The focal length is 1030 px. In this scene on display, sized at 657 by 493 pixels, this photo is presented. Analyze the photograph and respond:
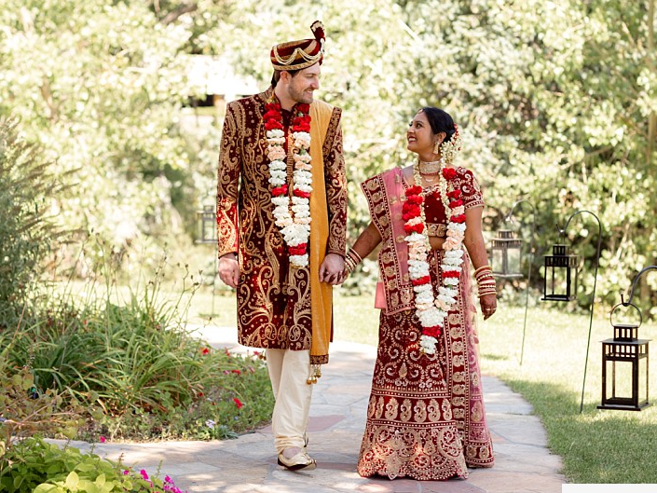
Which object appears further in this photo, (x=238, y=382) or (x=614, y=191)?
(x=614, y=191)

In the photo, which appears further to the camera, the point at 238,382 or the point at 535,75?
the point at 535,75

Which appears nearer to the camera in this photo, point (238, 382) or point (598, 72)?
point (238, 382)

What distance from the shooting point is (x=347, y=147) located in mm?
13004

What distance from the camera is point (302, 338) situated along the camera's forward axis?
4872 millimetres

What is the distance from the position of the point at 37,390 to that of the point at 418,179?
8.20ft

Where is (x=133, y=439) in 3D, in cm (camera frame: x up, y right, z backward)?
(-106, -107, -560)

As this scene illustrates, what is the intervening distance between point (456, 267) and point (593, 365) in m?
3.93

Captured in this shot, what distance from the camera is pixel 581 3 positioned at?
1154 centimetres

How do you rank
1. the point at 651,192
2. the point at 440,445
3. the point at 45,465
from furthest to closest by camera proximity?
the point at 651,192 > the point at 440,445 > the point at 45,465

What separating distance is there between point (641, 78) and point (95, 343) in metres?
7.10

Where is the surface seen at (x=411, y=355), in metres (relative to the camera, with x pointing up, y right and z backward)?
(-0.52, 0.40, -4.92)

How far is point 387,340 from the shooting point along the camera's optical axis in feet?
16.5

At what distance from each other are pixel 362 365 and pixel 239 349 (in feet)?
3.74

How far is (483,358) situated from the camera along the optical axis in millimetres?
8927

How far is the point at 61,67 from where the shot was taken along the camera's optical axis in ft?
46.7

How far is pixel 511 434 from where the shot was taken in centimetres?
590

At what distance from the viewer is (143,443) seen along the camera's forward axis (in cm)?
552

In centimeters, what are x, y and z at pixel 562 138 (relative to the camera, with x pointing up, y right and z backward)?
(124, 269, -1185)

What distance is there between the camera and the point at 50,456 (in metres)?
3.91

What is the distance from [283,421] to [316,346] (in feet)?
1.28

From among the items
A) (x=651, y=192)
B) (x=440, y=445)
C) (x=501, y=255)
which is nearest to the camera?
(x=440, y=445)

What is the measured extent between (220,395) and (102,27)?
366 inches
